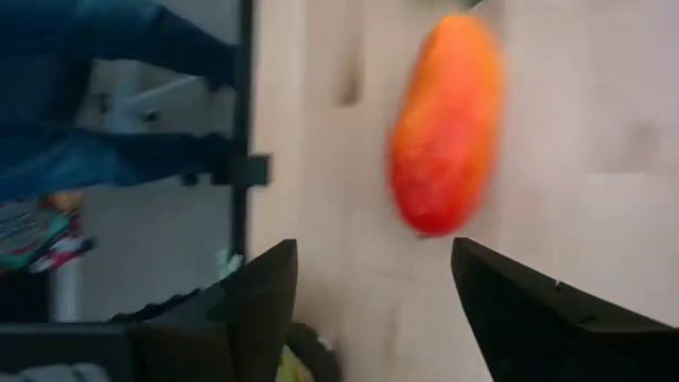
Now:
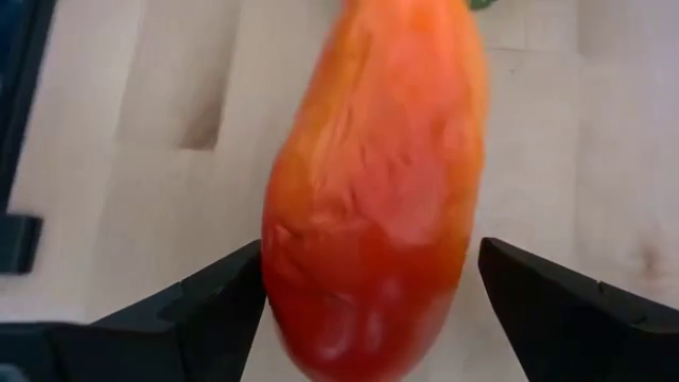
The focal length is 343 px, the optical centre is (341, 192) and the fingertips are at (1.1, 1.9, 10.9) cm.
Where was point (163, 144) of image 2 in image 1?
[329, 105]
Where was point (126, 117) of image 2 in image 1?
[307, 90]
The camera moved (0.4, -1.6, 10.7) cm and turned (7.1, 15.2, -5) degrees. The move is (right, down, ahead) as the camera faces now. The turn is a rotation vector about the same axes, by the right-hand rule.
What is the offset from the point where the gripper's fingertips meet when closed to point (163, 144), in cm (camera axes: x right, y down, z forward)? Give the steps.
Match in image 1: (329, 105)
Lens distortion: small
With the camera's turn undone = (329, 105) rotated by (-7.1, -15.2, 5) degrees = (242, 142)
Parallax in x = 242 − 163 = 79 px
Pixels from centre = 242 − 341 = -99 px
Depth = (focal length × move right − pixels from centre × move ahead) / parallax = (343 × 0.4 − (-99) × 10.7) / 79 = (137.2 − (-1059.3)) / 79 = 1196.5 / 79 = 15.1 cm
Right of the camera = (x − centre x) × depth / focal length = (163 − 341) × 15.1 / 343 = -7.8 cm
Down from the camera = (y − centre y) × depth / focal length = (144 − 192) × 15.1 / 343 = -2.1 cm
Offset = (right, down, depth) − fingertips = (-7.8, -2.1, 15.1) − (1.1, 1.9, 10.9) = (-8.9, -4.0, 4.2) cm
Between the fingers? no
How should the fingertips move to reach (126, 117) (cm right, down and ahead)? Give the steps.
Match in image 1: (307, 90)
Lens distortion: small
With the camera's turn undone = (307, 90) rotated by (-7.1, -15.2, 5) degrees = (221, 124)
Parallax in x = 221 − 126 = 95 px
Pixels from centre = 221 − 341 = -120 px
Depth = (focal length × move right − pixels from centre × move ahead) / parallax = (343 × 0.4 − (-120) × 10.7) / 95 = (137.2 − (-1284)) / 95 = 1421.2 / 95 = 15.0 cm
Right of the camera = (x − centre x) × depth / focal length = (126 − 341) × 15.0 / 343 = -9.4 cm
Down from the camera = (y − centre y) × depth / focal length = (117 − 192) × 15.0 / 343 = -3.3 cm
Offset = (right, down, depth) − fingertips = (-9.4, -3.3, 15.0) − (1.1, 1.9, 10.9) = (-10.5, -5.2, 4.1) cm
Between the fingers? no
